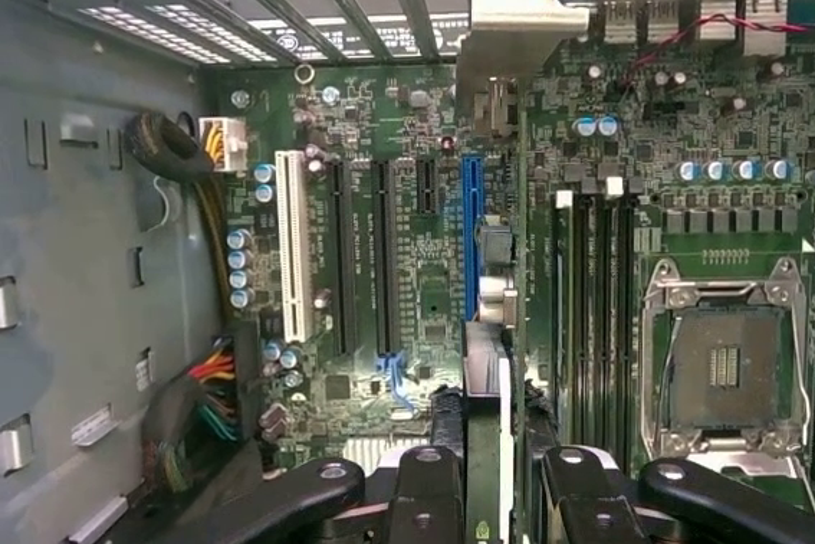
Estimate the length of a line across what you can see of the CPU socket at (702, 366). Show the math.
Physical size ≈ 7.3 cm
Edge pixels: (641, 366), (802, 366)
Size in pixels = 802 − 641 = 161 px
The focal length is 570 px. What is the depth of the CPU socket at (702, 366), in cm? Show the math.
Distance from the camera = focal length × physical size ÷ size in pixels = 570 × 7.3 ÷ 161 = 25.8 cm
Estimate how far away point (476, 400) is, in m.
0.13
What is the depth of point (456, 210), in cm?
26.0
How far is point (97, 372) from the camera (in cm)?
18.4
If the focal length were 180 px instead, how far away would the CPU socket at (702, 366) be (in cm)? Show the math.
Distance from the camera = focal length × physical size ÷ size in pixels = 180 × 7.3 ÷ 161 = 8.2 cm
